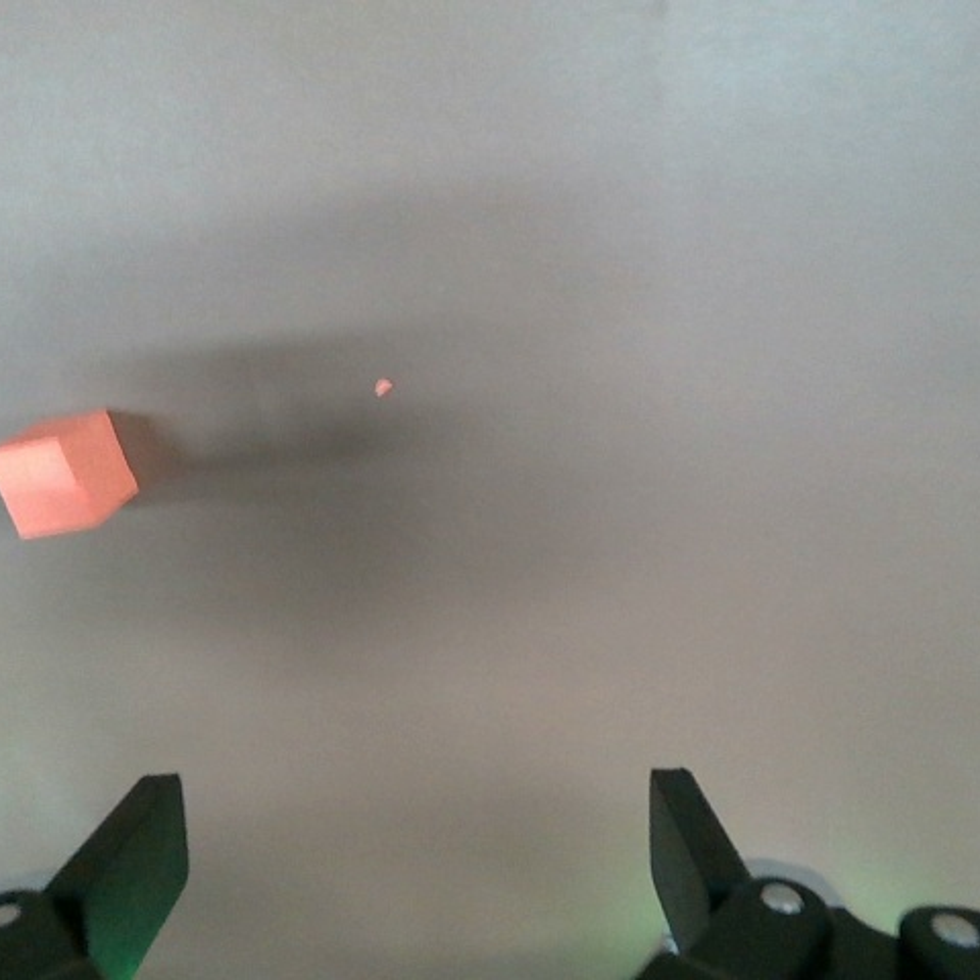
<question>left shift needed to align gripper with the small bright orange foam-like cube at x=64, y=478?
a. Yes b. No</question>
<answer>a.</answer>
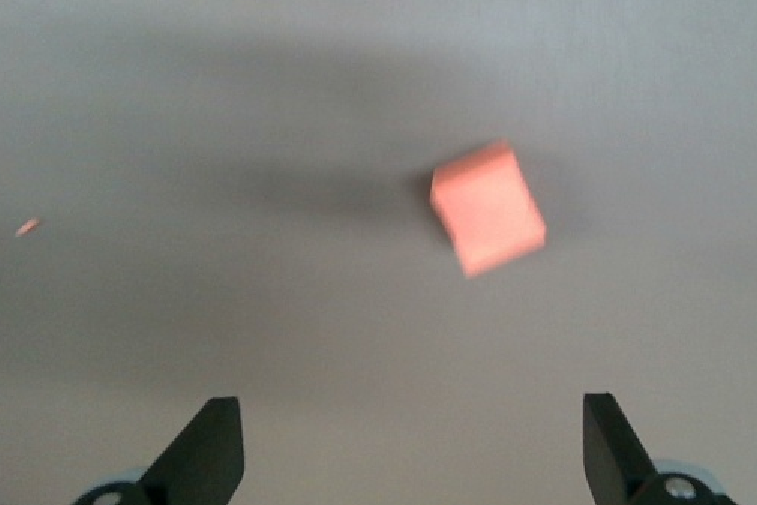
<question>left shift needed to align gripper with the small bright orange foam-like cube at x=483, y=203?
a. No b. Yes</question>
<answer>a.</answer>
